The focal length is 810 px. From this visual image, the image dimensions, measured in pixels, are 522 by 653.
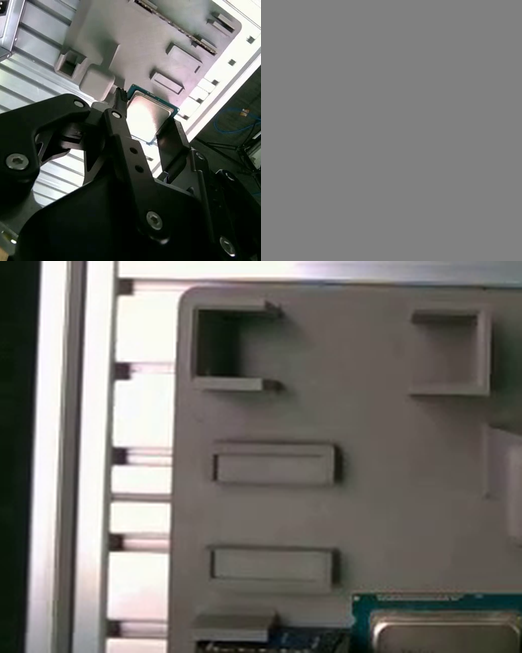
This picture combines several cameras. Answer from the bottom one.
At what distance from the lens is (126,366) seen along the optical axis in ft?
1.30

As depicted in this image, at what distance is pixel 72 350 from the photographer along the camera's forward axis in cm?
39.6

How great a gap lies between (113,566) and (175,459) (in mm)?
60

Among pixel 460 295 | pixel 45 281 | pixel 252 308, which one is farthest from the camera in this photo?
pixel 45 281

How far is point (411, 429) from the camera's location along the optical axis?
364 millimetres

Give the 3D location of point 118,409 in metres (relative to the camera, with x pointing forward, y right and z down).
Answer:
(0.395, -0.066, -0.023)

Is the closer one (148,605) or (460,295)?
(460,295)

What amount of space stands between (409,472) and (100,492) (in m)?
0.14

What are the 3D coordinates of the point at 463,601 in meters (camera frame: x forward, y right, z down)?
(0.157, 0.040, 0.028)

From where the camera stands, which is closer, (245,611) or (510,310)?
(510,310)

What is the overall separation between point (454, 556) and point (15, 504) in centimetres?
106.1

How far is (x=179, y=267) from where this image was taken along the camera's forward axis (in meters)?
0.39

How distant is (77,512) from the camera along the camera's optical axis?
0.40m

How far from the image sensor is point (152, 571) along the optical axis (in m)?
0.40

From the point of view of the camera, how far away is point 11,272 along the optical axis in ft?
4.25

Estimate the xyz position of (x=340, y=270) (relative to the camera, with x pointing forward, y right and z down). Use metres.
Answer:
(0.372, 0.037, -0.088)

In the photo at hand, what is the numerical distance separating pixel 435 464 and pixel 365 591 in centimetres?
6.6

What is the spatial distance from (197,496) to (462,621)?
239 millimetres

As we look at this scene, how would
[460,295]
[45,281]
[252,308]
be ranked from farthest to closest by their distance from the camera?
[45,281] → [460,295] → [252,308]

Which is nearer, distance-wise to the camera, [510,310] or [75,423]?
[510,310]

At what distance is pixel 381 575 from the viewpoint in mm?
371

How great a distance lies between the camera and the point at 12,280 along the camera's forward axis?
1.29 meters

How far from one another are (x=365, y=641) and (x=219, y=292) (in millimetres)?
242
